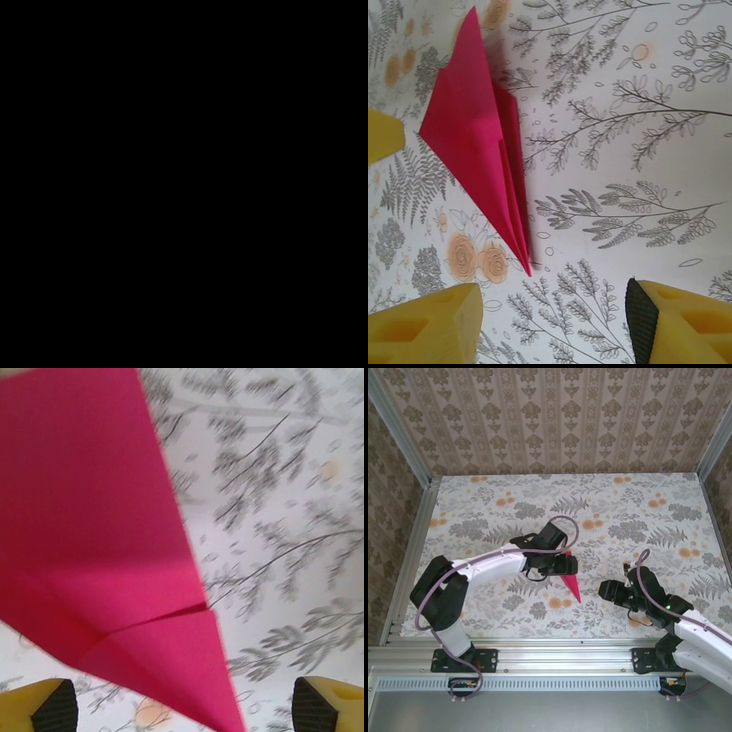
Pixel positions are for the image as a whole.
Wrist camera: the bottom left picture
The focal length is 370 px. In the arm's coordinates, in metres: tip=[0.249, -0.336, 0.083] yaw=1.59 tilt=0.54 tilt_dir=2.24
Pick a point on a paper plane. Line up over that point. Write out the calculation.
Paper plane: pixel (62, 520)
Where the gripper would land: (114, 623)
Gap right in the picture ~ -0.018 m
Gap up in the picture ~ 0.043 m
Picture right, in the arm's axes = (cos(yaw), sin(yaw)) = (cos(1.59), sin(1.59)) = (-0.019, 1.000)
Picture up, in the arm's axes = (-sin(yaw), cos(yaw)) = (-1.000, -0.019)
Move = gap right * picture right + gap up * picture up = -0.018 * (-0.019, 1.000) + 0.043 * (-1.000, -0.019) = (-0.043, -0.019) m
Goal = tip + move = (0.249, -0.336) + (-0.043, -0.019) = (0.206, -0.355) m
Distance to move = sqrt((-0.043)**2 + (-0.019)**2) = 0.047 m
Lined up to begin with (within 0.02 m)? 0.047 >= 0.02, so no
